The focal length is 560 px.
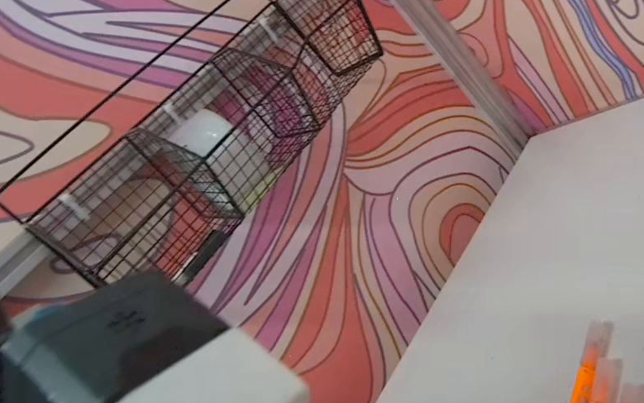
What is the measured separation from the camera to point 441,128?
2.700ft

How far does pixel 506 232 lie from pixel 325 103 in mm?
269

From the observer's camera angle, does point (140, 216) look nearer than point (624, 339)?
No

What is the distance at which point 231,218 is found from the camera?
0.57 metres

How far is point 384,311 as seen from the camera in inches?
29.49

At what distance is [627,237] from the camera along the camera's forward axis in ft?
1.58

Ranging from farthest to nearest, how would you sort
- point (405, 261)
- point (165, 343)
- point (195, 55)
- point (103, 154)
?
point (405, 261)
point (195, 55)
point (103, 154)
point (165, 343)

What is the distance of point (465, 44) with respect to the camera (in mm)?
828

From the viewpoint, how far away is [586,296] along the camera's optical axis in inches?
18.78

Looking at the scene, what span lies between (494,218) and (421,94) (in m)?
0.21

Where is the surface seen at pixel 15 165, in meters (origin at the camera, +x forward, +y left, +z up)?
(0.624, 0.289, 0.038)

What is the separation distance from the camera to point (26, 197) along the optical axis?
620mm

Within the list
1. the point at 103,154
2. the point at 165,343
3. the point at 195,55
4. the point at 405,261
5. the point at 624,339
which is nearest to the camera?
the point at 165,343

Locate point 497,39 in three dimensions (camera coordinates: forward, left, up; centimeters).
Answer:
(78.1, -26.2, 22.7)

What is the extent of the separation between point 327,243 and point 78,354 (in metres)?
0.63

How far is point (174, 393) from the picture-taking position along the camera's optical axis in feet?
0.34

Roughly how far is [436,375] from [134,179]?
0.37 m

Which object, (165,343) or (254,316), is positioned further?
(254,316)

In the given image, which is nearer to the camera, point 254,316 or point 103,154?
point 103,154

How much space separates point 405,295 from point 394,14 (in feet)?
1.28

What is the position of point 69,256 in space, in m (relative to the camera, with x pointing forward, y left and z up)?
(0.609, 0.232, -0.045)

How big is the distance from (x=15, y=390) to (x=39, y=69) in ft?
1.98

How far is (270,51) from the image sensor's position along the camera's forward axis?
704mm
